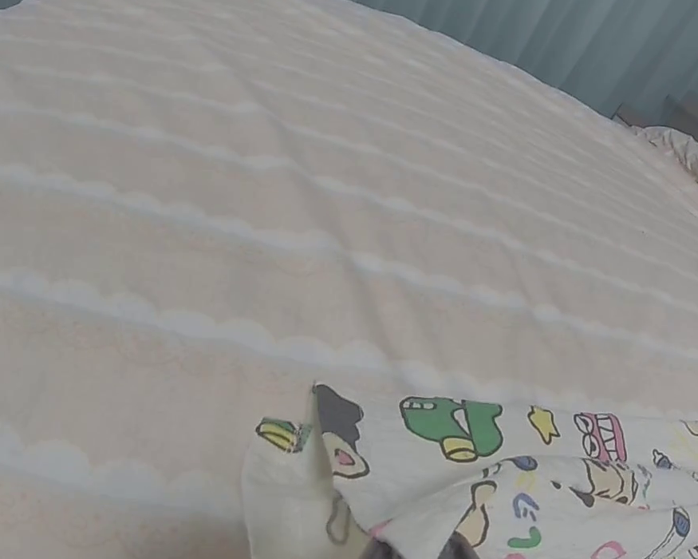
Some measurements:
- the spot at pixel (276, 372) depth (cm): 18.3
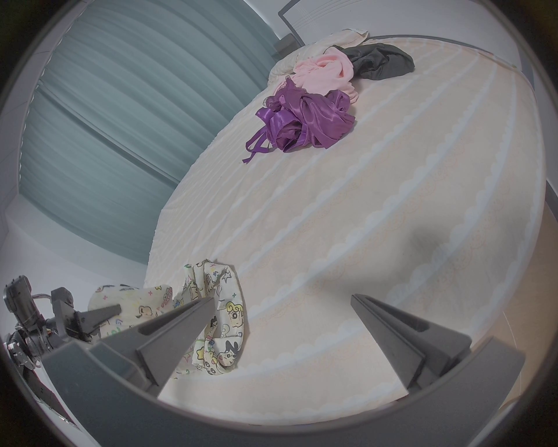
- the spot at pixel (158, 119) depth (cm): 93.3
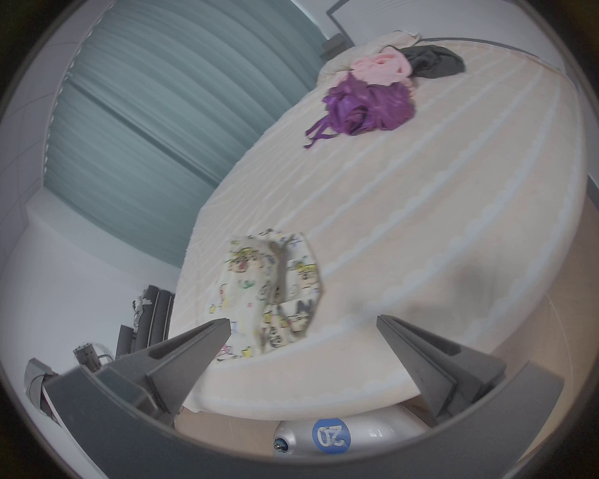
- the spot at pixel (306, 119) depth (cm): 60.2
